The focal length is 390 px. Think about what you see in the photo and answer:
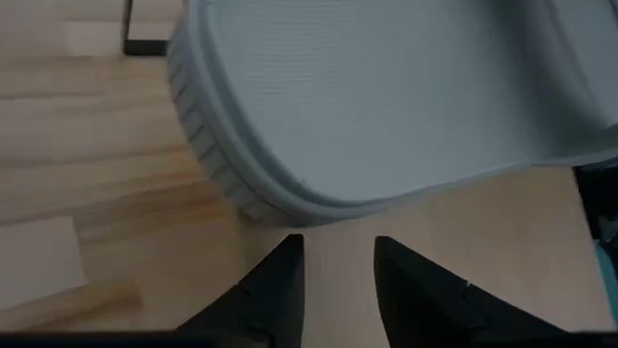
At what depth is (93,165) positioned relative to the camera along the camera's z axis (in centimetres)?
23.4

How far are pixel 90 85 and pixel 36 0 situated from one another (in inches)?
2.33

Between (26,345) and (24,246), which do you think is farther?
(24,246)

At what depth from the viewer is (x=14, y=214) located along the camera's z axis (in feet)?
0.686

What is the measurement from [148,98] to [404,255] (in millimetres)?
225

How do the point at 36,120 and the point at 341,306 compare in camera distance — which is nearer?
the point at 36,120

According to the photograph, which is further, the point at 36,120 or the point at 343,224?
the point at 343,224

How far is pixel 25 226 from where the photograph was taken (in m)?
0.210

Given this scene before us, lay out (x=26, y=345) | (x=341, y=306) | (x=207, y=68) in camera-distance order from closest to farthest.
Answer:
(x=26, y=345) → (x=207, y=68) → (x=341, y=306)

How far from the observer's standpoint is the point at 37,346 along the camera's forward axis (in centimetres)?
3.4

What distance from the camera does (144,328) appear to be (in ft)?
0.750

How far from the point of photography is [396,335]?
0.286 ft

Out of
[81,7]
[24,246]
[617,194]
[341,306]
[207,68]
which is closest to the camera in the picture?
[207,68]

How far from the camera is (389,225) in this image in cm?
33.2

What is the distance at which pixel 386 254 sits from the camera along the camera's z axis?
0.093 meters

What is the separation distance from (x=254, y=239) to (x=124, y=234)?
3.34 inches

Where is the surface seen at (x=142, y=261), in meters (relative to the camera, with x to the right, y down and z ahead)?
(-0.103, 0.054, 0.236)

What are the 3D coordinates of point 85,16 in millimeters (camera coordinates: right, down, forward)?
(-145, -102, 250)

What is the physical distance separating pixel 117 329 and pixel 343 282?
0.162 m

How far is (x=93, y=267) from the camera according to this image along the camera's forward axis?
0.222 meters

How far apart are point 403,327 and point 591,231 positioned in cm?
52.6

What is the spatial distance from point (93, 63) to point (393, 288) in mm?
243

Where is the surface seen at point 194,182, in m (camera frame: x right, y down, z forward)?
(-0.078, 0.006, 0.263)
